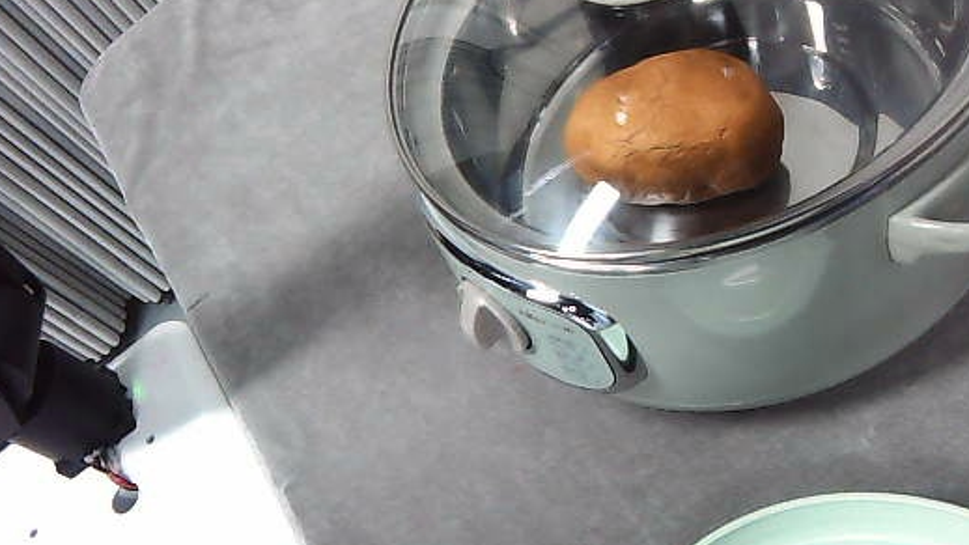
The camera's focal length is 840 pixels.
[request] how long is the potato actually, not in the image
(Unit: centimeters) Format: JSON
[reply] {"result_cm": 9.1}
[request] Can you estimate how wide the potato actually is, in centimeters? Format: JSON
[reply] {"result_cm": 6.0}
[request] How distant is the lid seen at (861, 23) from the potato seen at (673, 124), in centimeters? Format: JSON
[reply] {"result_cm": 10.6}
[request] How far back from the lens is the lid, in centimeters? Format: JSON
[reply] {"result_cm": 36.9}
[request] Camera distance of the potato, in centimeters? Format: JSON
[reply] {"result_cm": 34.2}
